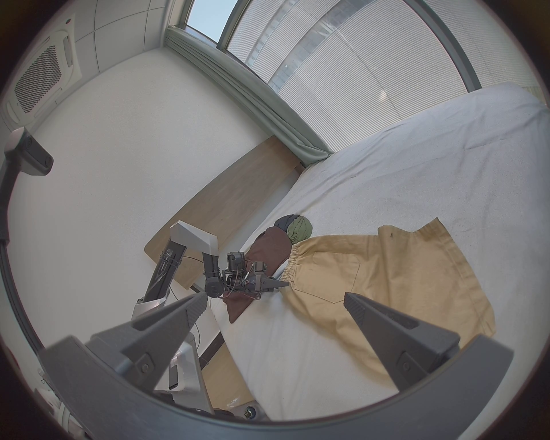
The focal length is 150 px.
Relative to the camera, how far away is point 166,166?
91.3 centimetres

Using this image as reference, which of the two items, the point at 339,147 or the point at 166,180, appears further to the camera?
the point at 339,147

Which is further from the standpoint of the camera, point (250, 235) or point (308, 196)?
point (250, 235)

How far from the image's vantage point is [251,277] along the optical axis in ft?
1.339

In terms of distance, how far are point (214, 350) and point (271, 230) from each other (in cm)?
111.7

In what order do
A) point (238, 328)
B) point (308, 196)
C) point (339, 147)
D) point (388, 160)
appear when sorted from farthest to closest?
point (339, 147) > point (308, 196) > point (388, 160) > point (238, 328)

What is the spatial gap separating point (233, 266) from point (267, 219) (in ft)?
2.152

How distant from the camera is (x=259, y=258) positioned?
1.974ft

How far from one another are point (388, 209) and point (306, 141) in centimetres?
111.3

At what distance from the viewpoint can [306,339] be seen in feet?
0.847

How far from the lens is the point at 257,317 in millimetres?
410

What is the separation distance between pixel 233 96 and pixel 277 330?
1767 millimetres

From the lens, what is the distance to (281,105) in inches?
42.63

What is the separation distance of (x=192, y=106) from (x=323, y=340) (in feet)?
5.649

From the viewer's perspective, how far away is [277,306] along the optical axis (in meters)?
0.394

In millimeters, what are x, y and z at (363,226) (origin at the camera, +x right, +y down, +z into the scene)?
(253, 16, 383)

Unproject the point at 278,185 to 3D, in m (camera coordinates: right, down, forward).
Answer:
(0.035, -0.316, 1.310)

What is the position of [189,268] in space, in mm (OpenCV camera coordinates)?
(-550, 309, 858)

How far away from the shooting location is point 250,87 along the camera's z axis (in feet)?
3.397

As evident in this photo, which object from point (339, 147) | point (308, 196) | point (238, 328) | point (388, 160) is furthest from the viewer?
point (339, 147)

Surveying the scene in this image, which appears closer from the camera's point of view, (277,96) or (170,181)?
(170,181)

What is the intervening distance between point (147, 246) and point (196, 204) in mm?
433

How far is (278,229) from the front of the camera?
0.684 meters
